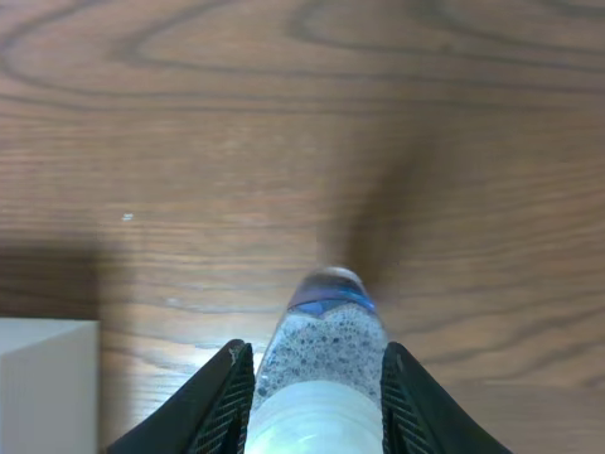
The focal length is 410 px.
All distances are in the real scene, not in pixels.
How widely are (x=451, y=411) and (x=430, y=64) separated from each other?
27.5cm

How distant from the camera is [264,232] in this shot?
30.1 cm

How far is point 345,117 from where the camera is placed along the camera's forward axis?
0.295m

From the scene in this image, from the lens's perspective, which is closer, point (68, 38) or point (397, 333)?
point (397, 333)

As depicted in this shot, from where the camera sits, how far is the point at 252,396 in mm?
99

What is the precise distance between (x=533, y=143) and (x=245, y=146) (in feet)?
0.672

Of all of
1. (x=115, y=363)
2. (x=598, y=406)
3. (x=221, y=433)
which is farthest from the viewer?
(x=115, y=363)

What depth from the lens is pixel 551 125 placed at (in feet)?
0.910

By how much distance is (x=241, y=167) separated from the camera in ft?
0.998

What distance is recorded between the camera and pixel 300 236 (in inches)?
11.73

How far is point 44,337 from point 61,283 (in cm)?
6.6

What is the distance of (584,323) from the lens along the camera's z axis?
273mm

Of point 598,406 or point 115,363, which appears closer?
point 598,406

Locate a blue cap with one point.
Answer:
(330, 293)

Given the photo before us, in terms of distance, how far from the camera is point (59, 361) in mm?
269

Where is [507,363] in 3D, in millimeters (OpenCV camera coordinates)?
(142, 95, 279)

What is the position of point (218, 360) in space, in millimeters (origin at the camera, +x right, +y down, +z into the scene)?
(-17, 28, 85)

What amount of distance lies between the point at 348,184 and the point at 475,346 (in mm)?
144
